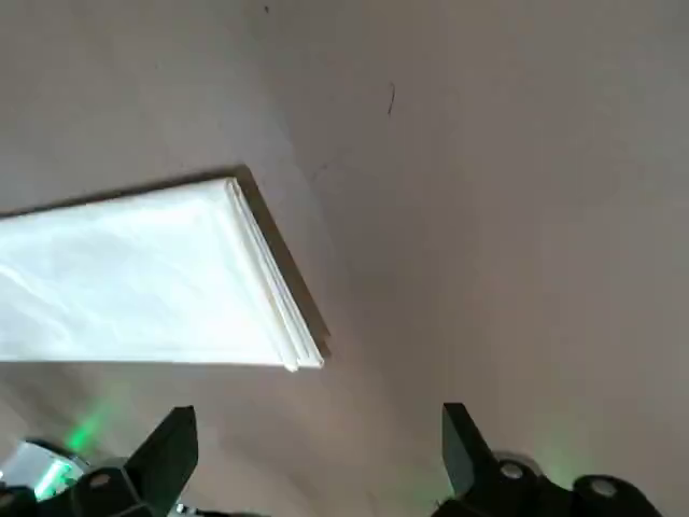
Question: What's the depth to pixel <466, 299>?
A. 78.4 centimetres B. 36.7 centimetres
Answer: B

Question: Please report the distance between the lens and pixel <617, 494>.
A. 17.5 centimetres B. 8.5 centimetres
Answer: B

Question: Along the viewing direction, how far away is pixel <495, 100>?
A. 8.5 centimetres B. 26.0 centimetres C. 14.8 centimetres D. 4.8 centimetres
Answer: B

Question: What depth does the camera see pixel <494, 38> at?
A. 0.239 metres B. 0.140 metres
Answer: A

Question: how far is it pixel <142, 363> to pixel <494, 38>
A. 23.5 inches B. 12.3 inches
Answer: A

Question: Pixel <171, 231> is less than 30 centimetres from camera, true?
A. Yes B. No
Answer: B

